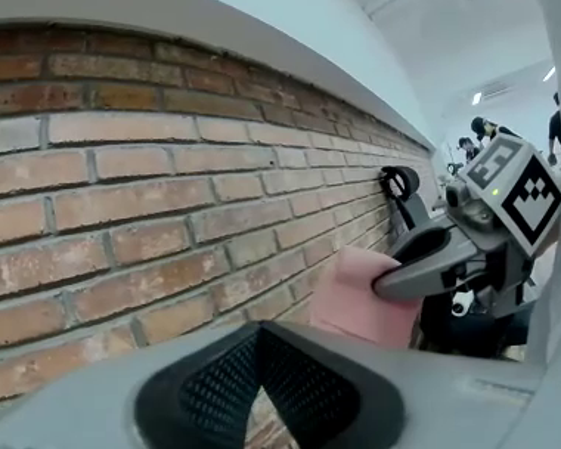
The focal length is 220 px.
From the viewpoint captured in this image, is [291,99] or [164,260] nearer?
[164,260]

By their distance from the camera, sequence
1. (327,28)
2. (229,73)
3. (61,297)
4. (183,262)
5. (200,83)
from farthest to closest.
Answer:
(327,28) → (229,73) → (200,83) → (183,262) → (61,297)

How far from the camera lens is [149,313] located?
25.7cm

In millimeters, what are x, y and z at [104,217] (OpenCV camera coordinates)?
(-226, -7, 233)

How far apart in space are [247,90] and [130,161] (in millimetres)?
330

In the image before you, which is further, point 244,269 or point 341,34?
point 341,34

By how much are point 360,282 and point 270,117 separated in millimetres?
442

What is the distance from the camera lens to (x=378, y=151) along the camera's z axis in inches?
42.07

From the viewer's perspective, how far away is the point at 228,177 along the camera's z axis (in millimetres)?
388

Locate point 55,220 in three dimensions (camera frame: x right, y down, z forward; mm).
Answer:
(-268, -2, 188)

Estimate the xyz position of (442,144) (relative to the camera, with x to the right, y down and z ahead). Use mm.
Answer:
(2496, -1190, 2962)

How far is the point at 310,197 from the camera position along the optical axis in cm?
56.0

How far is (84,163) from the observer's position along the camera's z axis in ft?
0.722

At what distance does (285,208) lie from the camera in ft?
1.593

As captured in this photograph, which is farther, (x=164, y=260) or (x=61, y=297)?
(x=164, y=260)

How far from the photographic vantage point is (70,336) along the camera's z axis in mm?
180

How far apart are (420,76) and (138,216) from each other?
12.195ft

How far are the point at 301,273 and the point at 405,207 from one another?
526 millimetres

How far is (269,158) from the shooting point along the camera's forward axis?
477mm

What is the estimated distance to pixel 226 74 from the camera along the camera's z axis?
0.426m

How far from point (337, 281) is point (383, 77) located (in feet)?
4.107

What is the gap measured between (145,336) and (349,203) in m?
0.648

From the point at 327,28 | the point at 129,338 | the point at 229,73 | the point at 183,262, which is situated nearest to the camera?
the point at 129,338
